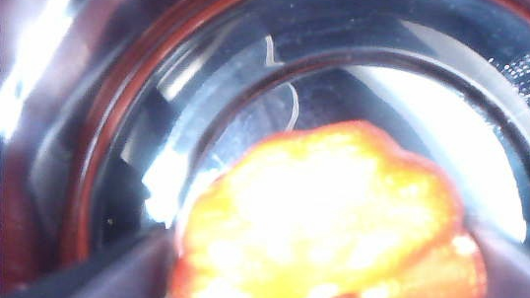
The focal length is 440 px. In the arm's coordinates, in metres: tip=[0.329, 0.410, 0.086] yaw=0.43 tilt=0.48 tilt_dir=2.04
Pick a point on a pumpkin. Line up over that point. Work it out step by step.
Pumpkin: at (328, 252)
Going straight down, the gripper lands at: (321, 227)
Gap right in the image ~ 0.002 m
Gap up in the image ~ -0.003 m
Image right, in the arm's axes = (cos(yaw), sin(yaw)) = (cos(0.43), sin(0.43)) = (0.909, 0.417)
Image up, in the arm's axes = (-sin(yaw), cos(yaw)) = (-0.417, 0.909)
Move = gap right * image right + gap up * image up = 0.002 * (0.909, 0.417) + (-0.003) * (-0.417, 0.909) = (0.003, -0.002) m
Target = tip + move = (0.329, 0.410) + (0.003, -0.002) = (0.332, 0.408) m
Distance to move = sqrt(0.003**2 + (-0.002)**2) = 0.004 m
Lined up to begin with (within 0.02 m)? 0.004 < 0.02, so yes
